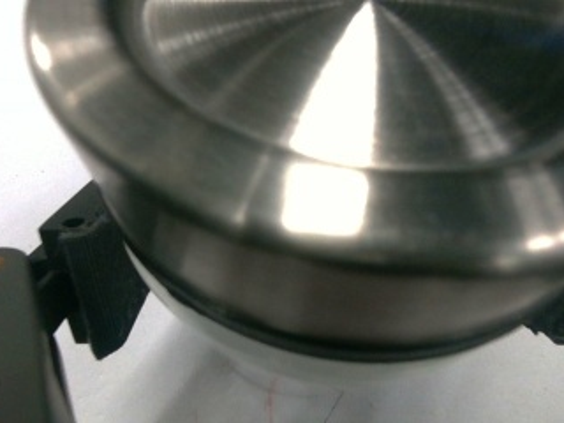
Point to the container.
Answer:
[342, 177]

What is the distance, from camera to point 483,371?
12.1 cm

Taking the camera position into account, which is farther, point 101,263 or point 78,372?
point 78,372

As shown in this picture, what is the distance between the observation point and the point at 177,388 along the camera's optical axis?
11.8cm

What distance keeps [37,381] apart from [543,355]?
0.467 feet

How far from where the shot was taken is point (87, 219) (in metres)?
0.079

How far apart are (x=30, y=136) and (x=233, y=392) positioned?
0.439ft

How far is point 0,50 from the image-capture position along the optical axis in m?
0.187

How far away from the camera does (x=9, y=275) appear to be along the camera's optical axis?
0.067m

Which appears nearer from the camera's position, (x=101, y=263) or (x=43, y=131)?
(x=101, y=263)

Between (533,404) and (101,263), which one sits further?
(533,404)

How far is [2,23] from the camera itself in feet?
0.643

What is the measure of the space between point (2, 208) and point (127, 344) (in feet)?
0.245

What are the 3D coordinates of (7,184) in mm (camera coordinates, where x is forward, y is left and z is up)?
(152, 107, 11)

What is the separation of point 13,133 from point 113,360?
0.109 m

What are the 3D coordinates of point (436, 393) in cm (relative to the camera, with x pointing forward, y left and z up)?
(11.8, -4.8, -5.7)

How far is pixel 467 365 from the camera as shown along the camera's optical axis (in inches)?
4.81

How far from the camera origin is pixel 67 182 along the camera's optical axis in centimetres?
15.3
